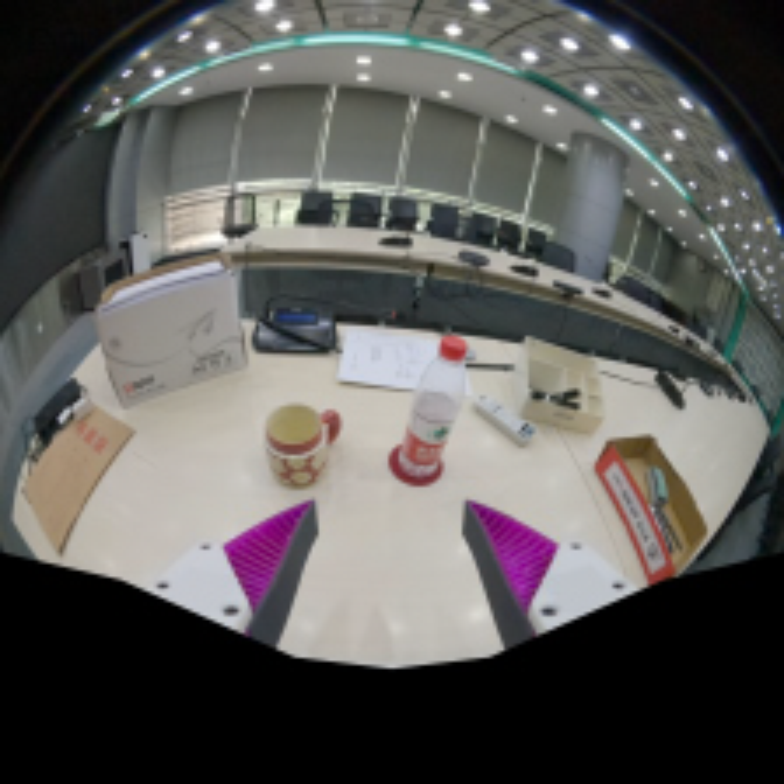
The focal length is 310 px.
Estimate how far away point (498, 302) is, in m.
2.397
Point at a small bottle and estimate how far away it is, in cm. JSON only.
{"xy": [439, 397], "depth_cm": 36.3}
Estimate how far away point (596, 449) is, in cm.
57.2
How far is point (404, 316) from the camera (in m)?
2.330
